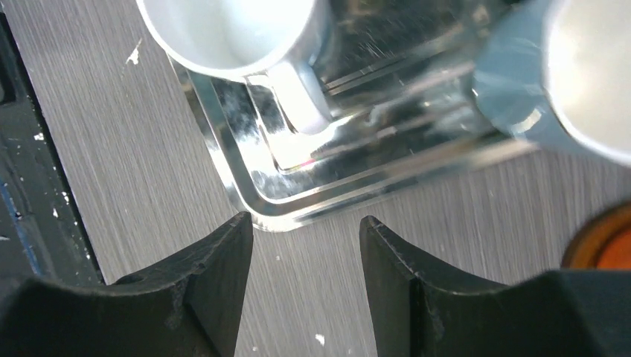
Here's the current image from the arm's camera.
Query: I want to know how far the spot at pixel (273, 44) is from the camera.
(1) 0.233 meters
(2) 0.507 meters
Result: (1)
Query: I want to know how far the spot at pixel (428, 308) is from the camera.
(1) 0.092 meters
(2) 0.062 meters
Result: (2)
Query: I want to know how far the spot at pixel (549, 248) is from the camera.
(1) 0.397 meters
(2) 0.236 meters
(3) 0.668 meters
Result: (2)
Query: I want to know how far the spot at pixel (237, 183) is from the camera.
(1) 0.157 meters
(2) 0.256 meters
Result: (2)
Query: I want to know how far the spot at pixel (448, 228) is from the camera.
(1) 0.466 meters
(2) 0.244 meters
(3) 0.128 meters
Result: (2)
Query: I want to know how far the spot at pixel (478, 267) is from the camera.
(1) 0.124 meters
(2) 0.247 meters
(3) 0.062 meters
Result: (2)
